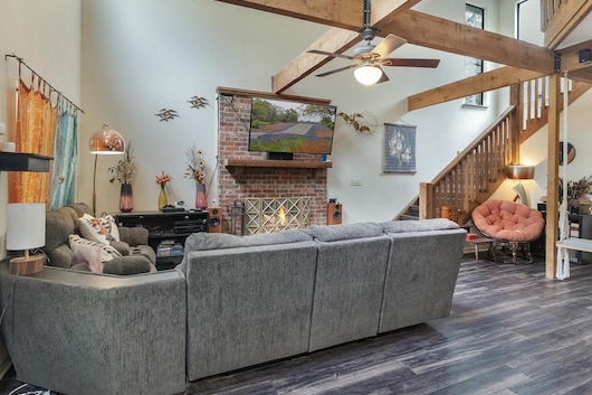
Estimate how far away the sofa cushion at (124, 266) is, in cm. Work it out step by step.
Edges: (103, 267), (152, 264)
True size ≈ 33.4 cm
Size in the image = √((152 − 103)² + (267 − 264)²) = 49 px
Focal length ≈ 350 px
Depth = focal length × true size ÷ size in the image = 350 × 33.4 ÷ 49 = 238.6 cm
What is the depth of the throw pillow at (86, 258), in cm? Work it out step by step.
Edges: (72, 247), (101, 273)
True size ≈ 32.5 cm
Size in the image = √((101 − 72)² + (273 − 247)²) = 39 px
Depth = focal length × true size ÷ size in the image = 350 × 32.5 ÷ 39 = 291.7 cm
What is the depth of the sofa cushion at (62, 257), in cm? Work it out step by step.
Edges: (46, 255), (74, 255)
True size ≈ 21.0 cm
Size in the image = 74 − 46 = 28 px
Depth = focal length × true size ÷ size in the image = 350 × 21.0 ÷ 28 = 262.5 cm
